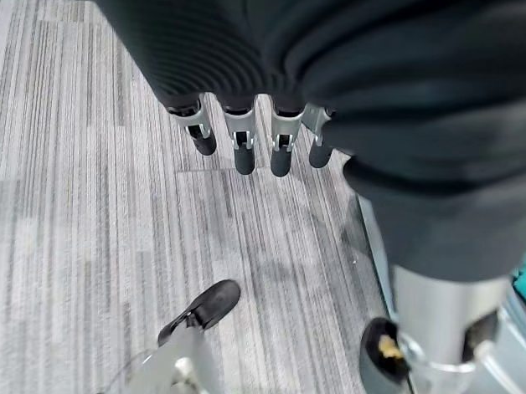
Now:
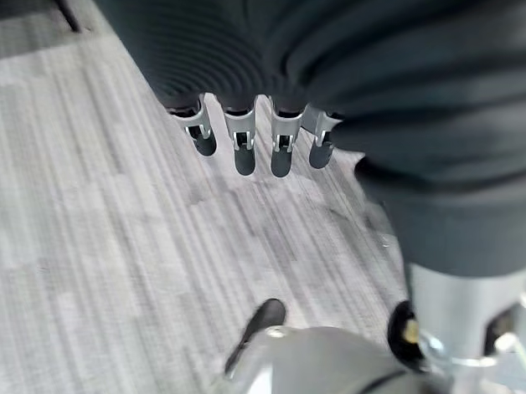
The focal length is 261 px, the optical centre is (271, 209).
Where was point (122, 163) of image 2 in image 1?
[126, 116]
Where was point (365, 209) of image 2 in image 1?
[345, 222]
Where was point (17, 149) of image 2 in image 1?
[33, 77]
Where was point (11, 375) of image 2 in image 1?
out of view
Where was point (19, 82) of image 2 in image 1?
[56, 22]
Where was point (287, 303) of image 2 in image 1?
[244, 289]
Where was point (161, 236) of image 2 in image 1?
[140, 192]
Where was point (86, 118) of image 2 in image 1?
[106, 69]
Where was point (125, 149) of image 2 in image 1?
[133, 105]
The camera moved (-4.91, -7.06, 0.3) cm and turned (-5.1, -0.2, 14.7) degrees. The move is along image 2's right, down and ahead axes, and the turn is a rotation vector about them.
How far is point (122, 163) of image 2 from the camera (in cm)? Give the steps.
In image 1: (126, 116)
Lens distortion: small
Corrected for the turn = (126, 116) rotated by (5.1, 0.2, -14.7) degrees = (101, 131)
Disparity in y = 131 - 163 = -32 px
Pixels from centre = 131 - 209 = -78 px
Depth = (focal length × move down - pixels from centre × move ahead) / disparity = (261 × (-7.06) - (-78) × 0.3) / (-32) = (-1842.66 - (-23.4)) / (-32) = -1819.26 / (-32) = 56.9 cm
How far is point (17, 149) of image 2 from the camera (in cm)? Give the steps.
In image 1: (33, 77)
Lens distortion: small
Corrected for the turn = (33, 77) rotated by (5.1, 0.2, -14.7) degrees = (-4, 116)
Disparity in y = 116 - 149 = -33 px
Pixels from centre = 116 - 209 = -93 px
Depth = (focal length × move down - pixels from centre × move ahead) / disparity = (261 × (-7.06) - (-93) × 0.3) / (-33) = (-1842.66 - (-27.9)) / (-33) = -1814.76 / (-33) = 55.0 cm
